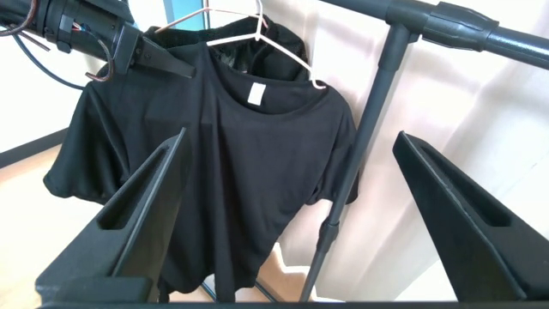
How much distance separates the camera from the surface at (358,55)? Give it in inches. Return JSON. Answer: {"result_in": 21.6}
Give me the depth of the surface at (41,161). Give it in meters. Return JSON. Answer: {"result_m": 1.563}
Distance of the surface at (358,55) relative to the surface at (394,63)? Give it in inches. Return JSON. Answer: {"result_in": 11.3}
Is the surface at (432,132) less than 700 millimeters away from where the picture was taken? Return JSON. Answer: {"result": true}
